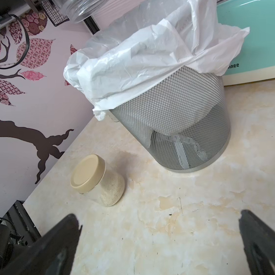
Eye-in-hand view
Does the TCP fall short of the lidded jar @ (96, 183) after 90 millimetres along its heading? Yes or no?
yes
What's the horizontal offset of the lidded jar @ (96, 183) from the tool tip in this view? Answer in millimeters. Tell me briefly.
140 millimetres left, approximately.
